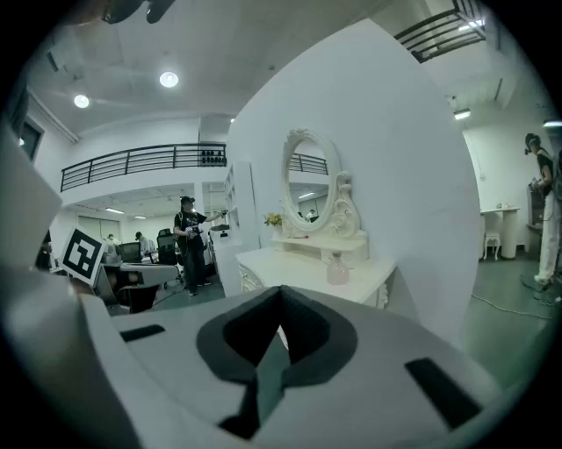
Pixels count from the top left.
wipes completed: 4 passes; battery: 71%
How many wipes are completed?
4 wiping passes have been completed.
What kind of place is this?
A large indoor workspace with a balcony
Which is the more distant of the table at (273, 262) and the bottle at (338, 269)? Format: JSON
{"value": "table"}
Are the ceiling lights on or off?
On
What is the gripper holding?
Nothing
